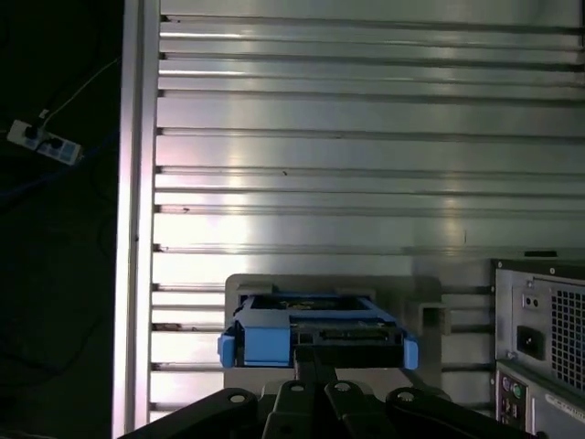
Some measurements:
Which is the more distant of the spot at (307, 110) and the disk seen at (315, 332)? the spot at (307, 110)
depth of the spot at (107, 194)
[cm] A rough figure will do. 117 cm
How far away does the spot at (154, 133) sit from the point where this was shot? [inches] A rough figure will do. 15 in
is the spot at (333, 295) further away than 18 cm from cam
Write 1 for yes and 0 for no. 1
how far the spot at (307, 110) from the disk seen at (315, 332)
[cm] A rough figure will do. 24 cm
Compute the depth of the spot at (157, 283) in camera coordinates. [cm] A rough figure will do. 37 cm
